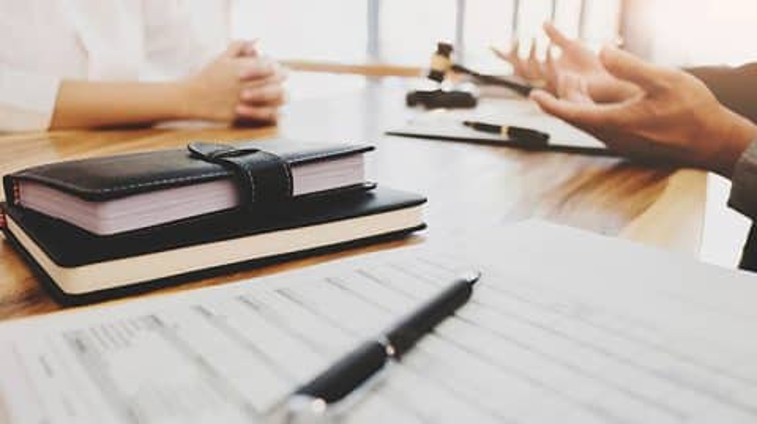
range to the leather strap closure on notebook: 74.1 centimetres
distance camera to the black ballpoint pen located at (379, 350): 61.9 centimetres
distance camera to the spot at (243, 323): 66.1 centimetres
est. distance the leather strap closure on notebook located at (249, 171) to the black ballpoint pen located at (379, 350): 17.8 centimetres
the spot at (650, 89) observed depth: 100.8 centimetres
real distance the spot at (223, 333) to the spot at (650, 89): 51.1 centimetres
